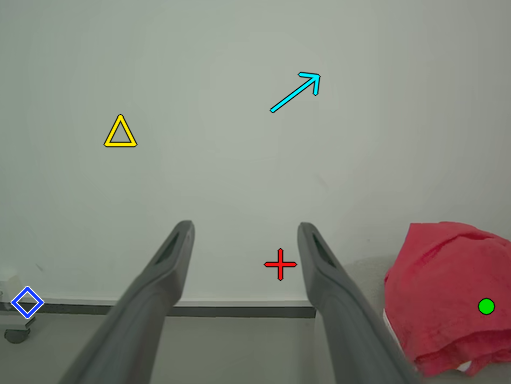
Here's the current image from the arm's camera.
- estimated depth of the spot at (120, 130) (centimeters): 67.9
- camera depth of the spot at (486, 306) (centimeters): 21.8
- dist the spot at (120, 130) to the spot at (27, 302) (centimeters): 70.2
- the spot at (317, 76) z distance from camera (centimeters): 61.0
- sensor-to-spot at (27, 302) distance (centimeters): 82.8
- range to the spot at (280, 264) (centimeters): 74.2
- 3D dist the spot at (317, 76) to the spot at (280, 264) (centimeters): 48.6
